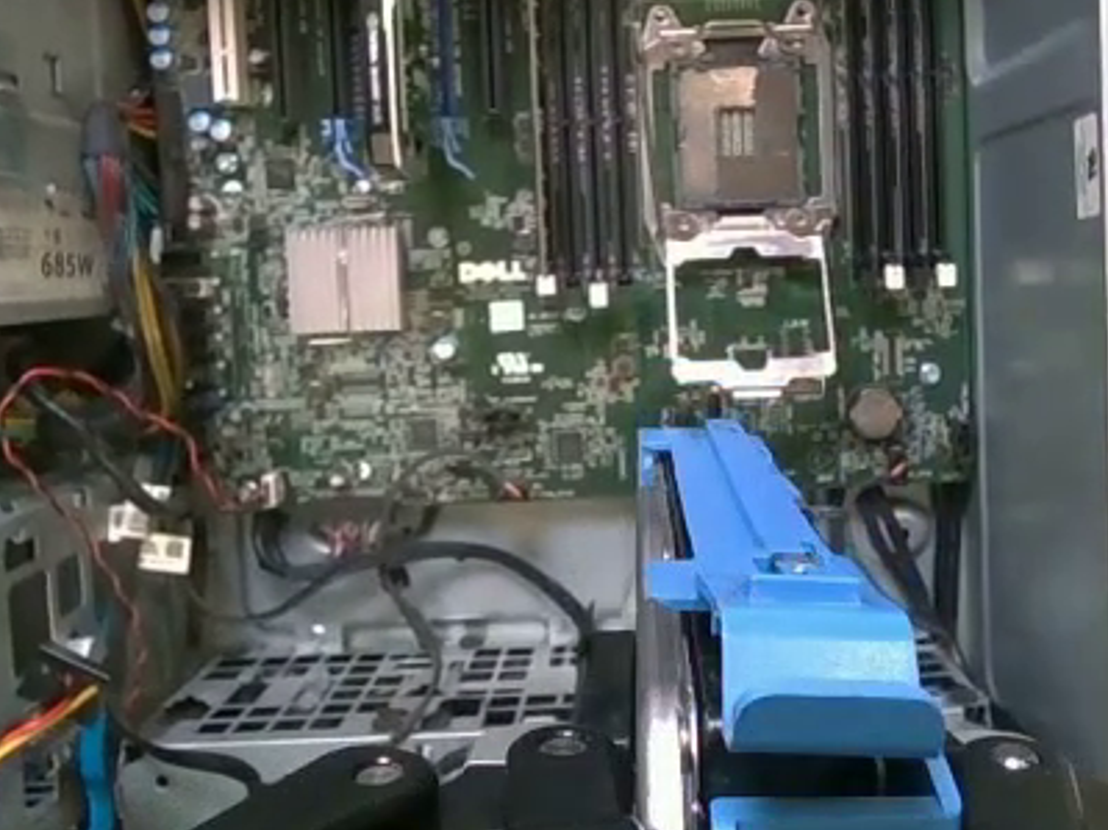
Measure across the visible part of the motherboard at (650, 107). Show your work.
Physical size ≈ 31.6 cm
Endpoints: (162, 123), (961, 98)
Size in pixels = √((961 - 162)² + (123 - 98)²) = 799 px
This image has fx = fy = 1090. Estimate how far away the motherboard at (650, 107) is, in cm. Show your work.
Depth = focal length · physical size / size in pixels = 1090 · 31.6 / 799 = 43.1 cm
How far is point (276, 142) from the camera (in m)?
0.43
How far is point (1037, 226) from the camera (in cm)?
36.9
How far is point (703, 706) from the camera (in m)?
0.10
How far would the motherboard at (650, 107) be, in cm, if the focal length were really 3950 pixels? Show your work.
Depth = focal length · physical size / size in pixels = 3950 · 31.6 / 799 = 156.2 cm
